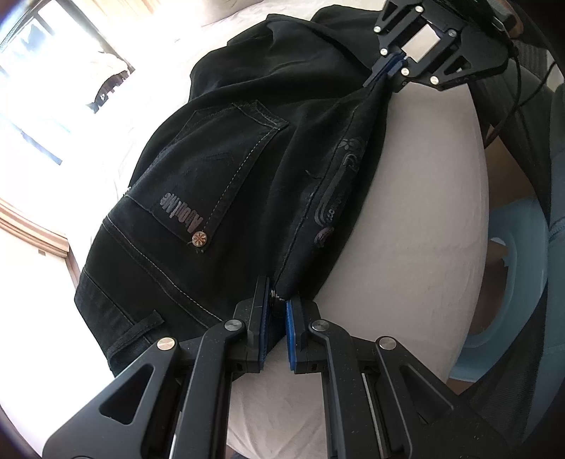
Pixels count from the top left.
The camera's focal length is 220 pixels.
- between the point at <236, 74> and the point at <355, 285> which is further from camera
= point at <236, 74>
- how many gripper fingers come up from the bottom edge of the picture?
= two fingers
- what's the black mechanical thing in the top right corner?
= it's another robot-style gripper.
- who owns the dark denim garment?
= can't tell from the photo
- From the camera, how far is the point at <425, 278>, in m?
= 0.109
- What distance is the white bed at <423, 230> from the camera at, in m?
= 0.119
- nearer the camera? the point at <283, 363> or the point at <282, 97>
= point at <283, 363>
